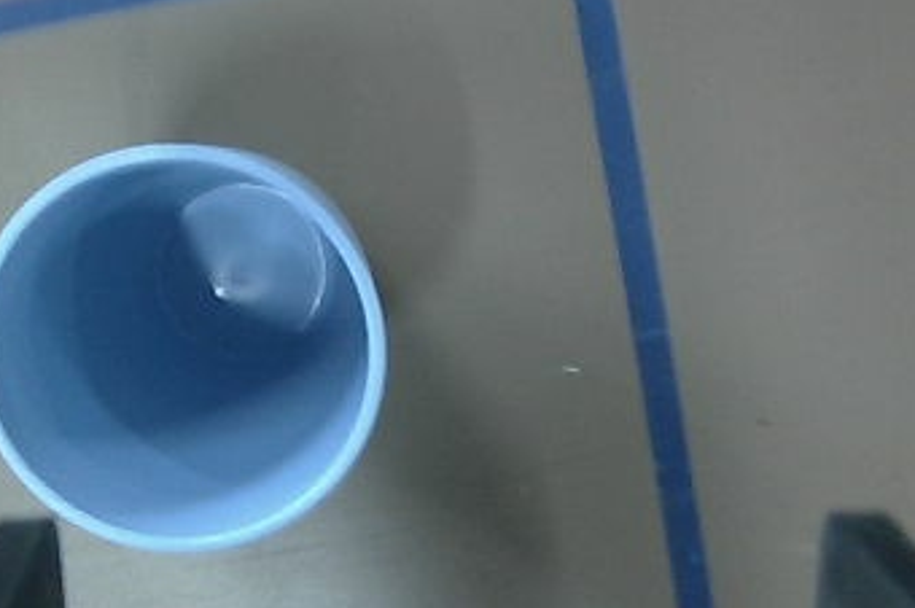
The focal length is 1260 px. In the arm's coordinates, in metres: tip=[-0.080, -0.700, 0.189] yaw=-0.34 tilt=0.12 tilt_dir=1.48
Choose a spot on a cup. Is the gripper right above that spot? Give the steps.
Cup: pixel (178, 324)
Going straight down, the gripper lands at: (426, 326)
Gap right in the picture: about -0.067 m
Gap up in the picture: about 0.001 m
Picture right, in the arm's axes = (cos(yaw), sin(yaw)) = (cos(-0.34), sin(-0.34)) = (0.943, -0.333)
Picture up, in the arm's axes = (-sin(yaw), cos(yaw)) = (0.333, 0.943)
Move = gap right * picture right + gap up * picture up = -0.067 * (0.943, -0.333) + 0.001 * (0.333, 0.943) = (-0.063, 0.023) m
Target = tip + move = (-0.080, -0.700) + (-0.063, 0.023) = (-0.143, -0.677) m
Length of the move = sqrt((-0.063)^2 + 0.023^2) = 0.067 m
Lined up (within 0.02 m)? 0.067 >= 0.02, so no
